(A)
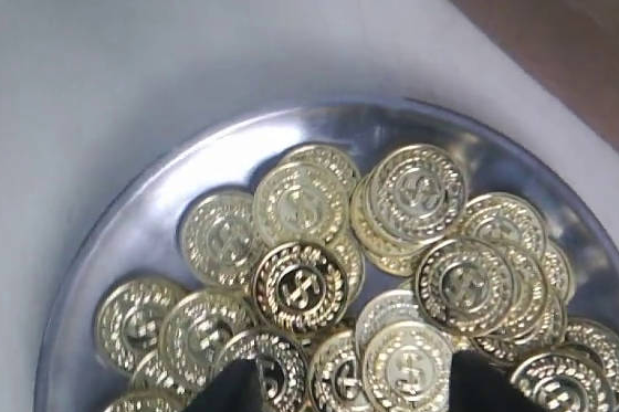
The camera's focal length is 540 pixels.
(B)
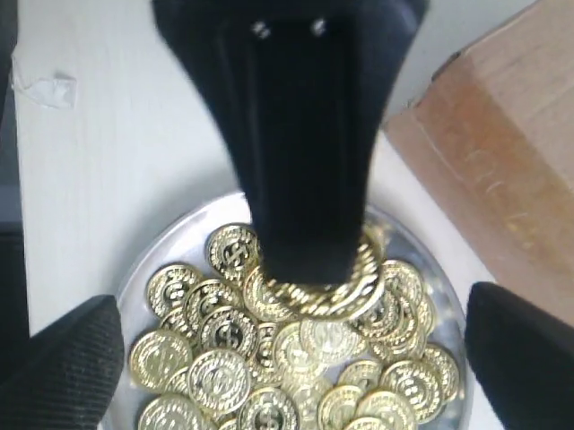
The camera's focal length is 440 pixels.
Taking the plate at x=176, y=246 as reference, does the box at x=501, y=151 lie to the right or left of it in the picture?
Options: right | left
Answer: right
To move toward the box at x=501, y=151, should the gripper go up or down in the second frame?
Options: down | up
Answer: up
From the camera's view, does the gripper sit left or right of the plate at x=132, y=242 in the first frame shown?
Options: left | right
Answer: right
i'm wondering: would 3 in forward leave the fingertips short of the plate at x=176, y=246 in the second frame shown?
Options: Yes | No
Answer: Yes
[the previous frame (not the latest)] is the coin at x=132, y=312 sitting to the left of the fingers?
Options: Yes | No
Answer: Yes
